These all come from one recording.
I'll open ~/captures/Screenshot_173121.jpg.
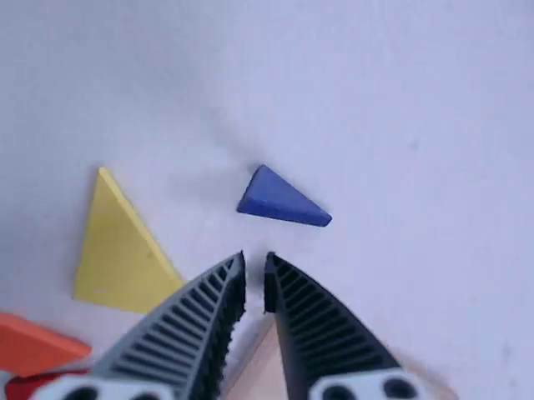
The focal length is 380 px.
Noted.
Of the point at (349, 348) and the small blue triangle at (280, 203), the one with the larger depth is the small blue triangle at (280, 203).
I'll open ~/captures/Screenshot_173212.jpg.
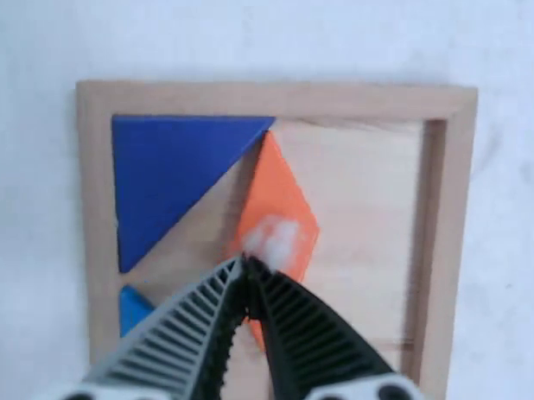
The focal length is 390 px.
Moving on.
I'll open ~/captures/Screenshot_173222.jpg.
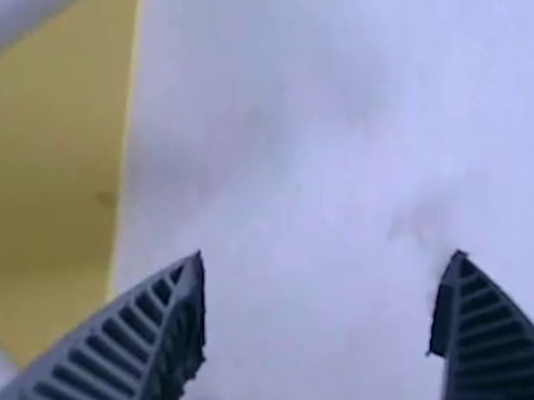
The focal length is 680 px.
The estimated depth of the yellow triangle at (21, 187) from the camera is 13 cm.
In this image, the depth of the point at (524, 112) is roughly 18 cm.
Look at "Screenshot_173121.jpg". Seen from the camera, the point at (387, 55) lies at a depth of 20 cm.
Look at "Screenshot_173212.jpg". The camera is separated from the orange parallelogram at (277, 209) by 13 cm.
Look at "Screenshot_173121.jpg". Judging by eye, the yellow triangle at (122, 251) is 19 cm from the camera.
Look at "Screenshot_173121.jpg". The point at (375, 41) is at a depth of 19 cm.
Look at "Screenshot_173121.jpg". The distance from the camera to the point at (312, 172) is 20 cm.
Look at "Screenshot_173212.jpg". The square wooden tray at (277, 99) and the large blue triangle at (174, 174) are 4 cm apart.
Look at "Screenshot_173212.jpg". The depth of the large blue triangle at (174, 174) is 12 cm.
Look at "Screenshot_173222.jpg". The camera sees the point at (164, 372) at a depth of 10 cm.
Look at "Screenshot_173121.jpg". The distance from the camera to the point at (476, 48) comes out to 20 cm.
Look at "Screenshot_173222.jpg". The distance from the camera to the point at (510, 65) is 18 cm.
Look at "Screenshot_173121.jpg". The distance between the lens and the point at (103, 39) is 18 cm.
